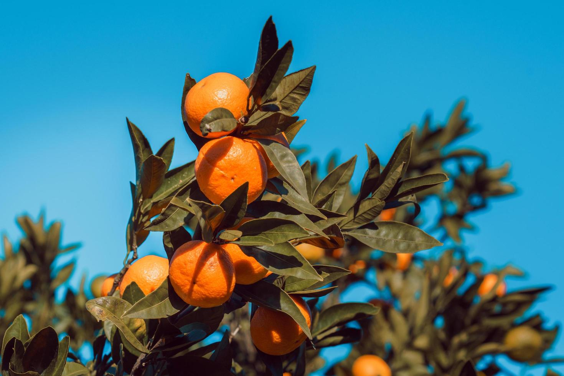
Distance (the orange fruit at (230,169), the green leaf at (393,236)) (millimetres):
199
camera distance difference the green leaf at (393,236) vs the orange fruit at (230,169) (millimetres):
114
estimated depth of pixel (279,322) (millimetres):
707
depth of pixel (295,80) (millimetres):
651
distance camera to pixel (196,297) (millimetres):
631
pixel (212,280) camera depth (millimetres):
620
